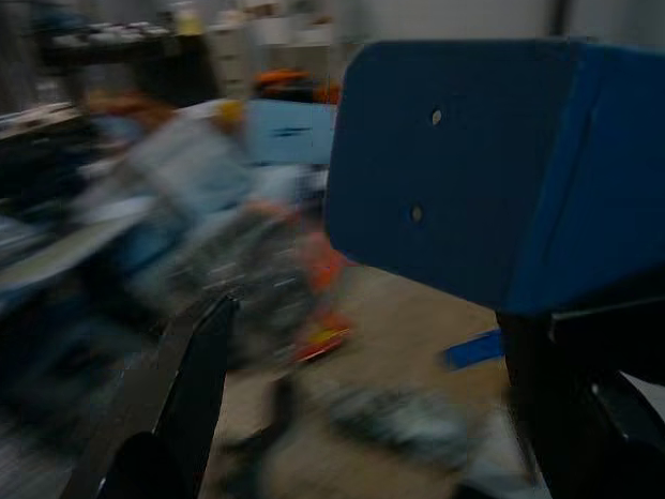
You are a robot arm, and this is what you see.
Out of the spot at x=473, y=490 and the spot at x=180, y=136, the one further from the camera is the spot at x=180, y=136.
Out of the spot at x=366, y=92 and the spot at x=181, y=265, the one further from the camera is the spot at x=181, y=265.
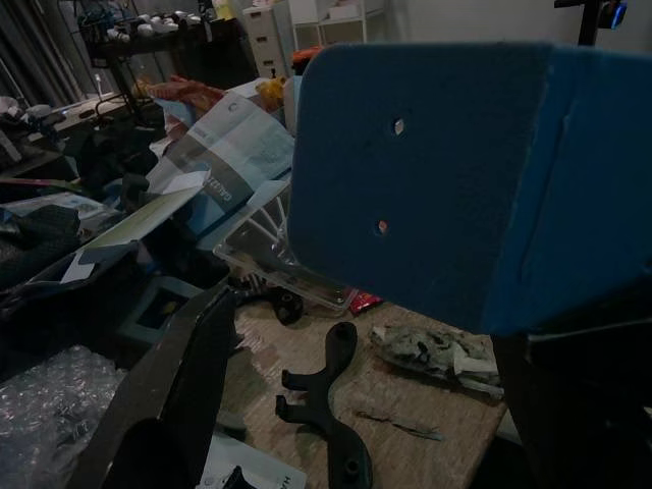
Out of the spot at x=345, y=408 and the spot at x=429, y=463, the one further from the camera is the spot at x=345, y=408.
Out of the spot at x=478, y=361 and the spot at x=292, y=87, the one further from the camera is the spot at x=292, y=87.
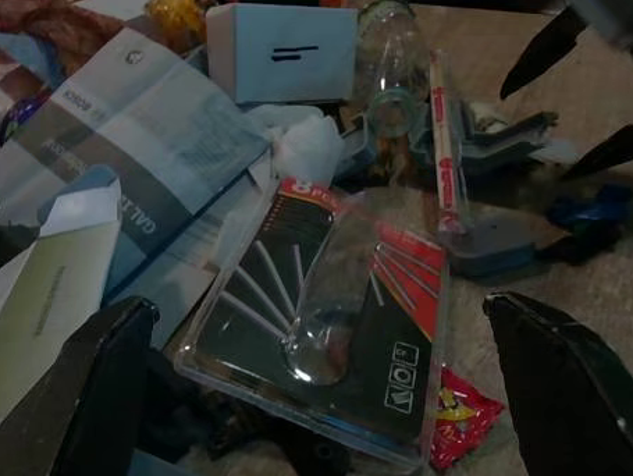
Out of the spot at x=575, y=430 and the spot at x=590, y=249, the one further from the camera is the spot at x=590, y=249.
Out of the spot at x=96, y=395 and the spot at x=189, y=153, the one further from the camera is the spot at x=189, y=153.
